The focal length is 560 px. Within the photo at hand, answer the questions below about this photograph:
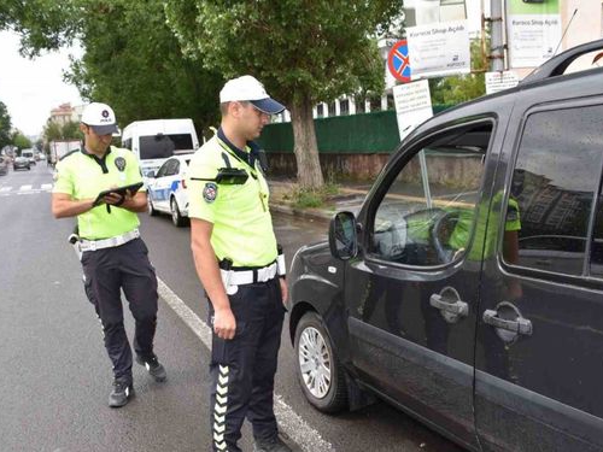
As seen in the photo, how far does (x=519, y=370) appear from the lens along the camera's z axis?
6.14ft

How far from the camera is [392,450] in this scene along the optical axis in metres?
2.92

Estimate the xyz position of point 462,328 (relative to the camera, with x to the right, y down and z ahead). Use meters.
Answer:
(0.60, 0.38, 2.09)

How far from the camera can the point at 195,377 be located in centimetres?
402

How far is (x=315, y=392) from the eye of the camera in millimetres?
3388

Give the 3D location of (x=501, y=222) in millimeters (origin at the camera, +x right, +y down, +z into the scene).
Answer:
(709, -13, 1988)

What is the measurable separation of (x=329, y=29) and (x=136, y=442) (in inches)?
372

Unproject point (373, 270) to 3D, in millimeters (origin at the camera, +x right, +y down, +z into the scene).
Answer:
(340, 211, 2659)

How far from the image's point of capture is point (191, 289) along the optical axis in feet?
21.1

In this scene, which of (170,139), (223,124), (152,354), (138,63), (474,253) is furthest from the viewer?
(138,63)

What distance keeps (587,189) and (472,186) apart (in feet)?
2.09

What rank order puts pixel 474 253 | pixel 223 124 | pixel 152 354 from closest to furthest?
pixel 474 253 < pixel 223 124 < pixel 152 354

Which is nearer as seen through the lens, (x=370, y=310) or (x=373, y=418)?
(x=370, y=310)

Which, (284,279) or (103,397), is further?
(103,397)

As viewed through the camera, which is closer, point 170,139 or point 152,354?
point 152,354

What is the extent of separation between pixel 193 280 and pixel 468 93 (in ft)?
56.8

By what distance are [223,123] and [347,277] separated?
0.99 meters

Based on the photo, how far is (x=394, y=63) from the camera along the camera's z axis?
25.5ft

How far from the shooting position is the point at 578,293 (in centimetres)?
169

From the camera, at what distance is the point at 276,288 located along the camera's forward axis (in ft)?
8.71

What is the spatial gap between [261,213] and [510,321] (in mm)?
1179

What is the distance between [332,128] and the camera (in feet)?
60.6

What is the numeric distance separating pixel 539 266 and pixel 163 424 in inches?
96.6
